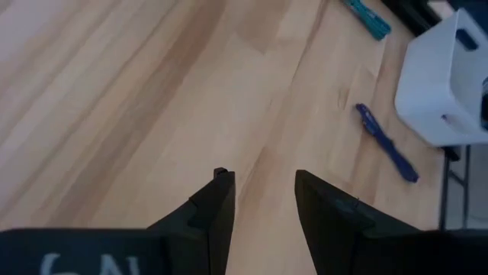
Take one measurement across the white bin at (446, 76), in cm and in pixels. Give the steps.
Real size ≈ 20.8 cm
Edges: (441, 21), (441, 146)
Size in the image = 146 − 21 = 125 px
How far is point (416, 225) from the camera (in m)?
0.38
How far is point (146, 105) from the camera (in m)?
0.23
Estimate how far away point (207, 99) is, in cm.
26.3
